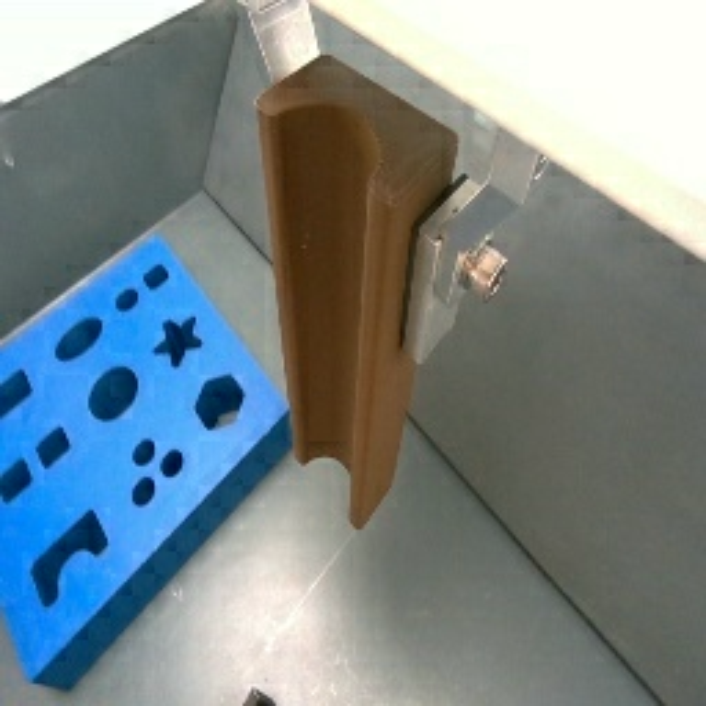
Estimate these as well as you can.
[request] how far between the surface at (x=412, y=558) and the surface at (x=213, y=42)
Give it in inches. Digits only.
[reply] 19
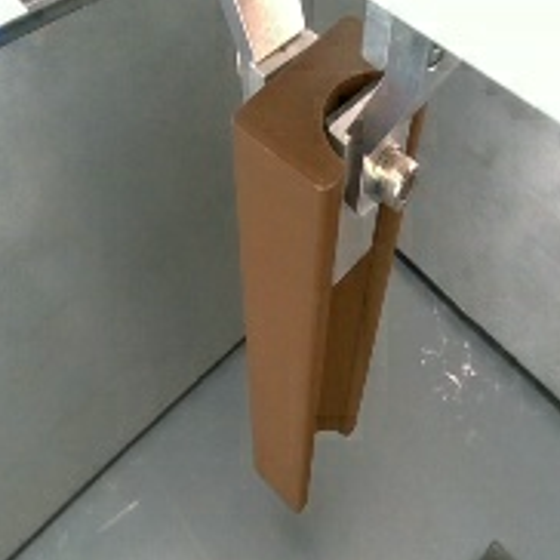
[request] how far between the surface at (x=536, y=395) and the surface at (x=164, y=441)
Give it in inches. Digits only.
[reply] 11
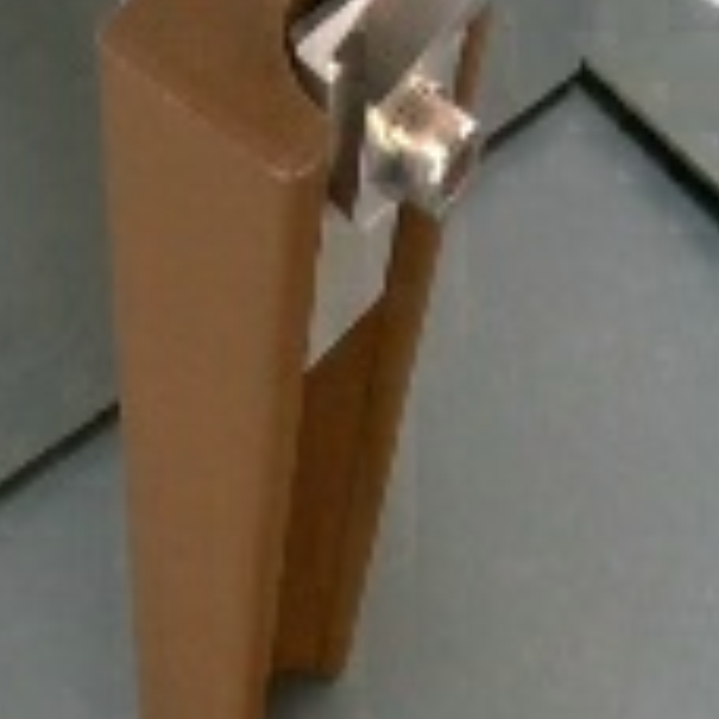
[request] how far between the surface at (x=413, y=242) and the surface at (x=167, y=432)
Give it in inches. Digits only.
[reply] 2
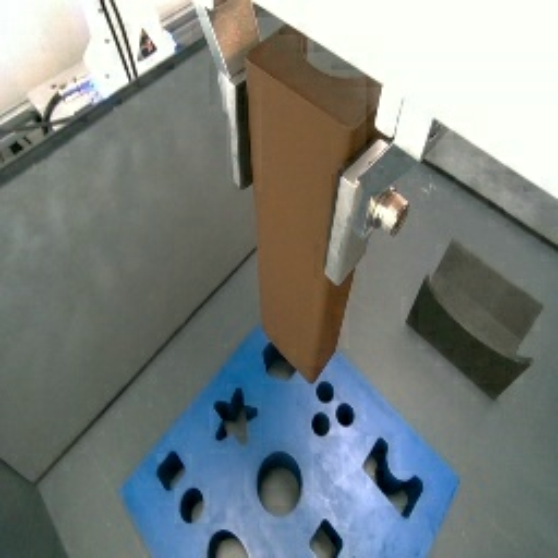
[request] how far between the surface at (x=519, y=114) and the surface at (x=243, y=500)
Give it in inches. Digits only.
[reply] 12
